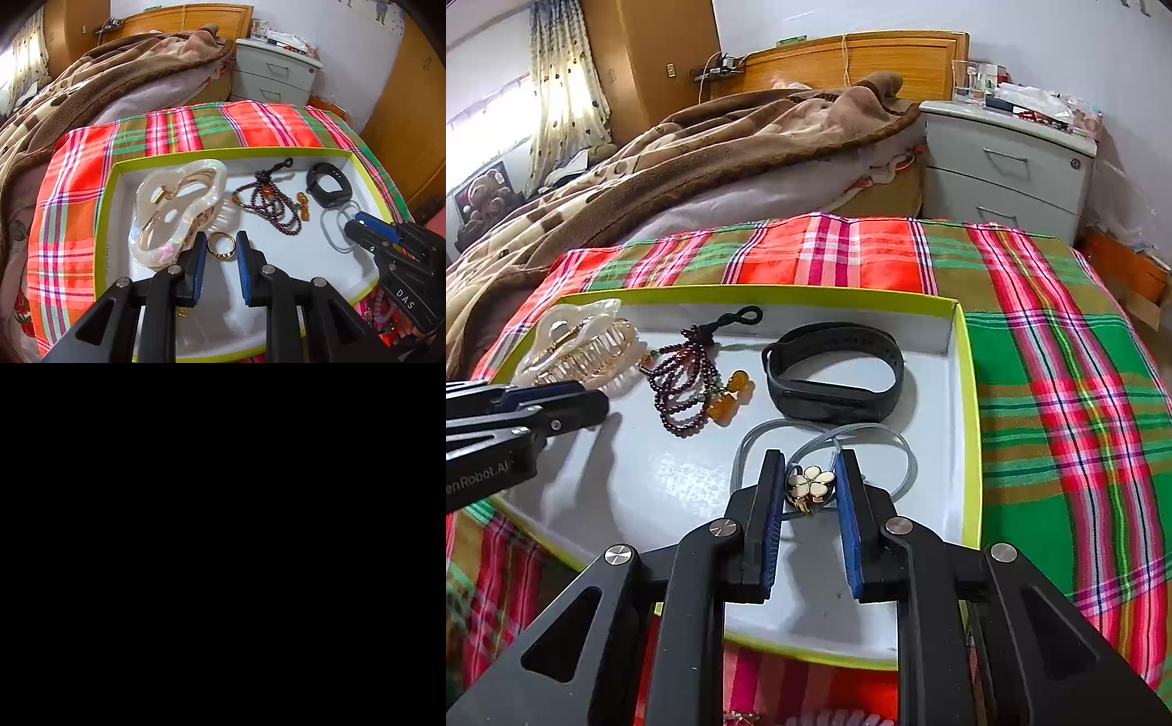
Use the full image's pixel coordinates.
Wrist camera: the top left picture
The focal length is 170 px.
**Pixel x=74, y=198 or the grey nightstand at x=276, y=75, which one's closer? Tell me briefly.**
It's pixel x=74, y=198.

**camera to pixel x=97, y=283 distance pls
Tell me briefly.**
About 7.6 cm from the camera.

**please estimate depth for pixel x=86, y=134
Tell me briefly.**
Depth: 18.2 cm.

**What's the additional depth of pixel x=349, y=122 compared with pixel x=323, y=282? Tell me briefly.**
Just about 81.8 cm.

**For this image, determine the depth of pixel x=232, y=192. Tell me briefly.**
15.5 cm, roughly.

